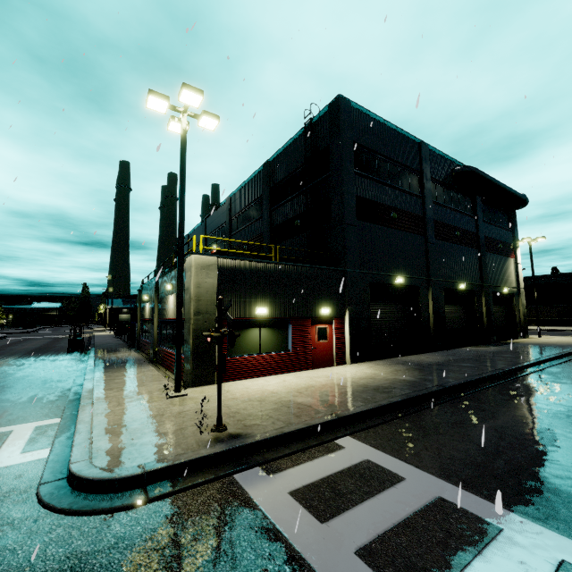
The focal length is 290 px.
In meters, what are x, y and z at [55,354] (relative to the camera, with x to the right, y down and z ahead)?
(-18.39, 5.46, 22.86)

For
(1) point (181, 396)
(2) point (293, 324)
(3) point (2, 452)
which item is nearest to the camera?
(3) point (2, 452)

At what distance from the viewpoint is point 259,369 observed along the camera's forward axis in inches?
475

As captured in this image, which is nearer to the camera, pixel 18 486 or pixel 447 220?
pixel 18 486

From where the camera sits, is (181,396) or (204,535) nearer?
(204,535)

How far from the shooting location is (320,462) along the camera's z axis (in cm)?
546

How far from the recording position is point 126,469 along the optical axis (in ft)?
15.6

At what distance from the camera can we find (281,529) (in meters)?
3.76

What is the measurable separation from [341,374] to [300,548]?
30.0ft

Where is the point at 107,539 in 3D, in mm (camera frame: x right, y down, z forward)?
(-2266, 3220, 3635)

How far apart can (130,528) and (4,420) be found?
23.5 ft

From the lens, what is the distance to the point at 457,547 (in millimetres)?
3430

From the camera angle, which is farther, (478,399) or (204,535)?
(478,399)

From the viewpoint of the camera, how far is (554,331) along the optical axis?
4131cm

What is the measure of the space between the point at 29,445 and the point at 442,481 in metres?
8.49

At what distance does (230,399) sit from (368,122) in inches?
697

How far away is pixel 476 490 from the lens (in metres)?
4.53

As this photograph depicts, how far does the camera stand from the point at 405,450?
19.4ft

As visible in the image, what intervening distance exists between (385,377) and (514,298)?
80.7 feet

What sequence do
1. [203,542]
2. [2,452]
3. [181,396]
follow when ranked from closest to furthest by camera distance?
[203,542], [2,452], [181,396]

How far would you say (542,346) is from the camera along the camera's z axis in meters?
21.2

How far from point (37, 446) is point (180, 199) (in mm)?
7661

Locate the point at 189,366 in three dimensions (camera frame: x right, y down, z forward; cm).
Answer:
(-354, 296, 1045)
